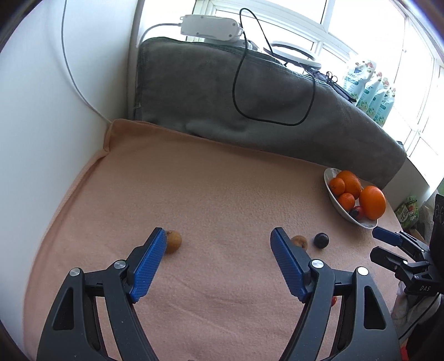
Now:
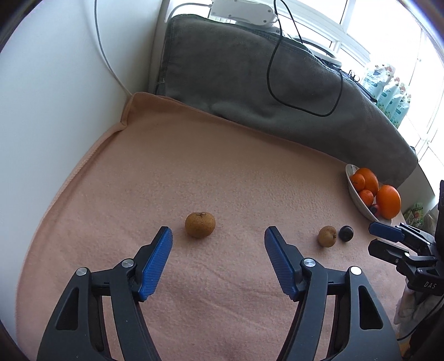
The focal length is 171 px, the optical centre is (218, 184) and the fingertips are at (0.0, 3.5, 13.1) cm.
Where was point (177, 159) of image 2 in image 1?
[152, 181]
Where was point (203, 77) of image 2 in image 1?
[175, 99]
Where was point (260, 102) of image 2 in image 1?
[230, 118]
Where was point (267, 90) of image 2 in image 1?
[234, 107]
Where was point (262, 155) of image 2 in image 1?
[235, 169]
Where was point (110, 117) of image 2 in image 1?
[92, 145]
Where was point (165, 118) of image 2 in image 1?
[143, 142]
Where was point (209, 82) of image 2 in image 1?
[181, 102]
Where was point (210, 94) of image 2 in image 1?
[183, 115]
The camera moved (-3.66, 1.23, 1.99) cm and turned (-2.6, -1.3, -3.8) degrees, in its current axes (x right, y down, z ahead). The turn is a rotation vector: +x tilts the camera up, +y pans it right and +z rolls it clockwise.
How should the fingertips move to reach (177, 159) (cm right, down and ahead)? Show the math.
Match in image 1: (152, 181)
Lens distortion: too large to triangulate
Estimated depth ≈ 22.0 cm
Right of the camera ≈ -5.5 cm
Down from the camera ≈ -3.4 cm
Offset = (right, down, depth) − fingertips = (-5.5, -3.4, 22.0) − (0.0, 3.5, 13.1) = (-5.5, -6.9, 8.9) cm
Between the fingers? no
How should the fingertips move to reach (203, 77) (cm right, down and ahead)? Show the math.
Match in image 1: (175, 99)
Lens distortion: too large to triangulate
Estimated depth ≈ 26.4 cm
Right of the camera ≈ -2.8 cm
Down from the camera ≈ -19.3 cm
Offset = (right, down, depth) − fingertips = (-2.8, -19.3, 26.4) − (0.0, 3.5, 13.1) = (-2.8, -22.8, 13.3) cm
Between the fingers? no
